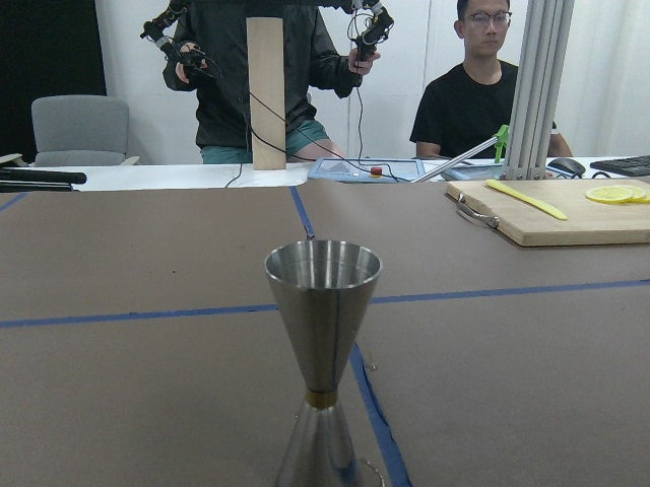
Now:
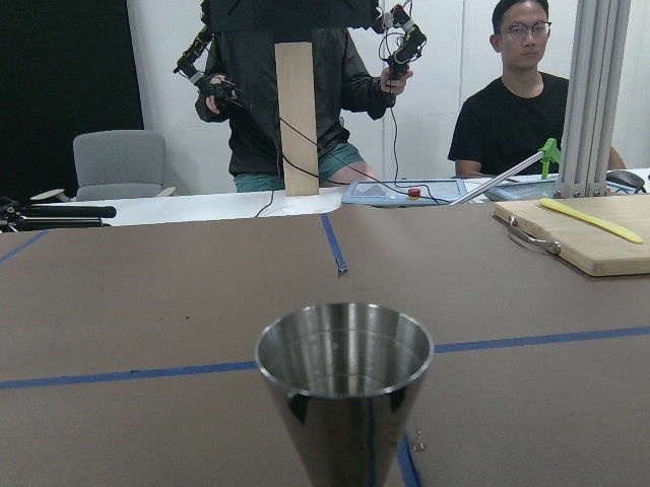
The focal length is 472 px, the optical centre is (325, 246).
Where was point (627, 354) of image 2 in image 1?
[540, 305]
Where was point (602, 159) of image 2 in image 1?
[543, 146]
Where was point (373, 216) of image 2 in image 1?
[338, 190]
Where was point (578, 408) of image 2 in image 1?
[496, 342]
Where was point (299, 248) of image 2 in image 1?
[271, 216]
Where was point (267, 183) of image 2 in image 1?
[234, 156]
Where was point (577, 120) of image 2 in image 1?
[522, 110]
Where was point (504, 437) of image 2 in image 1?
[437, 361]
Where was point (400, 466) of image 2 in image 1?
[357, 380]
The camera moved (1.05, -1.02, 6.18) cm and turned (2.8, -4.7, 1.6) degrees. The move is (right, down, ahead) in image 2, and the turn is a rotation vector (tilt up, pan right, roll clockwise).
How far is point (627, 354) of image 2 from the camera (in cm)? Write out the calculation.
Same point in image 1: (540, 305)
Lens distortion: small
With the camera's turn undone = (540, 305) rotated by (-2.8, 4.7, -1.6) degrees = (592, 325)
Disparity in x = 592 - 627 = -35 px
Pixels from centre = 592 - 325 = 267 px
Depth = (focal length × move right - pixels from centre × move ahead) / disparity = (472 × 1.05 - 267 × 6.18) / (-35) = (495.6 - 1650.06) / (-35) = -1154.46 / (-35) = 33.0 cm
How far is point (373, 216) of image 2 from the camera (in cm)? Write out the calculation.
Same point in image 1: (338, 190)
Lens distortion: small
With the camera's turn undone = (338, 190) rotated by (-2.8, 4.7, -1.6) degrees = (376, 212)
Disparity in y = 212 - 216 = -4 px, too small to triangulate
Estimated depth ≈ 68.2 cm
